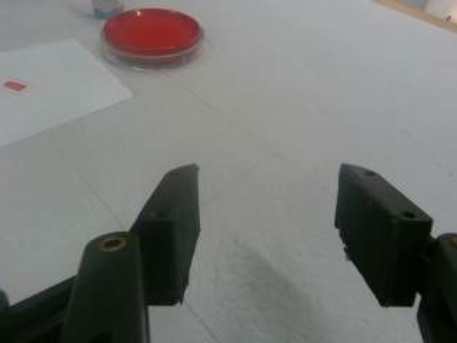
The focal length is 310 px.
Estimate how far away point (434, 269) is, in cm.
6.4
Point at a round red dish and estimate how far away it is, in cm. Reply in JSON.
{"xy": [152, 36], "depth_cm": 23.9}
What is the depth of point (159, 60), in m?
0.228
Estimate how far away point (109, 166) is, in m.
0.166
